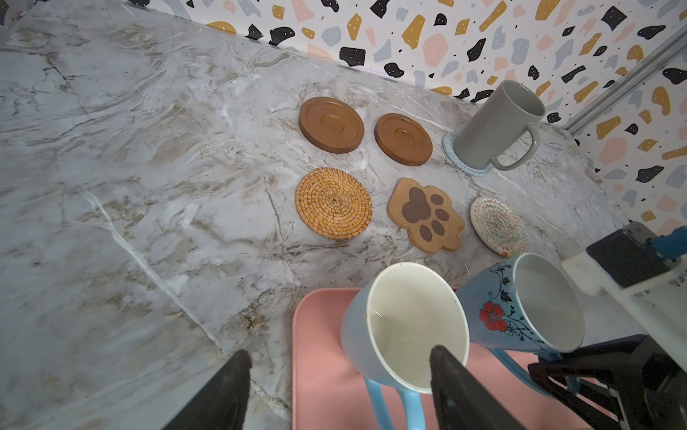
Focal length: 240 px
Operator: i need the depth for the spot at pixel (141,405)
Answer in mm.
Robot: Roughly 189 mm from the viewpoint.
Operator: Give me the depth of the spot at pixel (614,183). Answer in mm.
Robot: About 613 mm.
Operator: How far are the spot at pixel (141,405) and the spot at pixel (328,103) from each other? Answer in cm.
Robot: That's roughly 41 cm.
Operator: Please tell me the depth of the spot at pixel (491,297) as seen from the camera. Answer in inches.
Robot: Approximately 9 in.
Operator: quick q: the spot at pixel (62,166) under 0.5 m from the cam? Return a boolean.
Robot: true
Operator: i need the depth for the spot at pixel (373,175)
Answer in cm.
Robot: About 37 cm from the camera.
